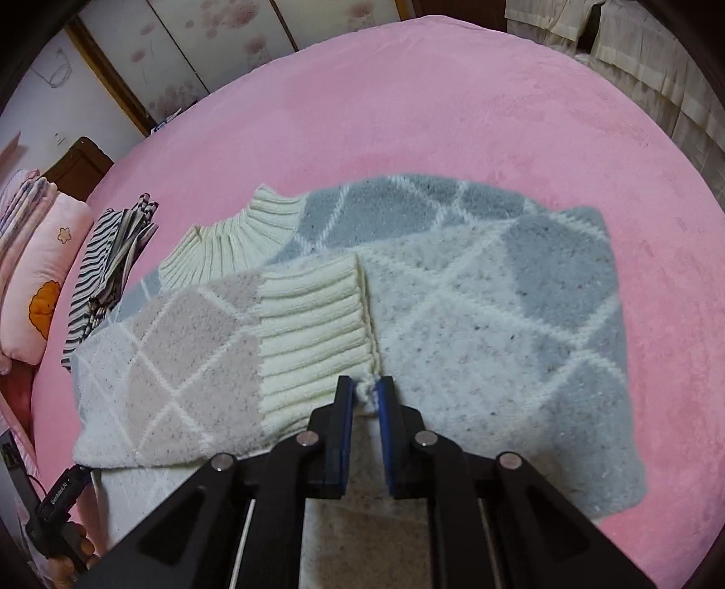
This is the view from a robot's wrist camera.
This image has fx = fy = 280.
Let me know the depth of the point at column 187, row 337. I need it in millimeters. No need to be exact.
159mm
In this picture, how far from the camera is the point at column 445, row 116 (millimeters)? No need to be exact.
214mm
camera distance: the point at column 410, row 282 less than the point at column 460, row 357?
no
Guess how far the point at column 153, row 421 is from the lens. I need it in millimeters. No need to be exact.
138mm
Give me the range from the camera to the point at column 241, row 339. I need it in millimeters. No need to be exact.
148mm
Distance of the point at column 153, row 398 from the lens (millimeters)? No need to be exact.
146mm
